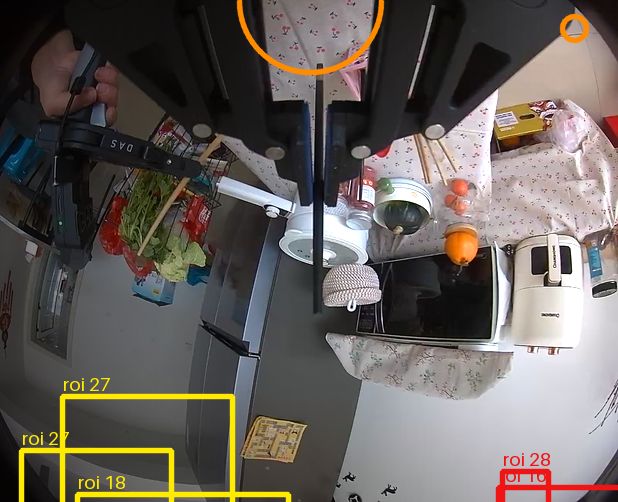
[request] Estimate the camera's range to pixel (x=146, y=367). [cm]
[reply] 206.4cm
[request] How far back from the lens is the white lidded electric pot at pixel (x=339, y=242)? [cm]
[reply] 53.6cm
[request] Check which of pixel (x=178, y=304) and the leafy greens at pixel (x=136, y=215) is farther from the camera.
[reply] Pixel (x=178, y=304)
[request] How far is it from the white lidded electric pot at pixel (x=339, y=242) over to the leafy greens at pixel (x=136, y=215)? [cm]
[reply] 45.8cm
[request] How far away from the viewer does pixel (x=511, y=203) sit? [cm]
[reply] 48.4cm
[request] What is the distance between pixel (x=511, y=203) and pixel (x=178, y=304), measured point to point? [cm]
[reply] 304.7cm
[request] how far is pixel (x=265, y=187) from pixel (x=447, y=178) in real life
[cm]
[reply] 79.6cm
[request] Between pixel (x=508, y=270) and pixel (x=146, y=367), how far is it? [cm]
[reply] 328.3cm
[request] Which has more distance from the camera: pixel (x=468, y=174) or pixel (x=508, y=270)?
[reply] Pixel (x=508, y=270)
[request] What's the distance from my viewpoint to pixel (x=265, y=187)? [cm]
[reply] 104.3cm
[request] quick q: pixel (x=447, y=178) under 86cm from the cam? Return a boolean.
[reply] True
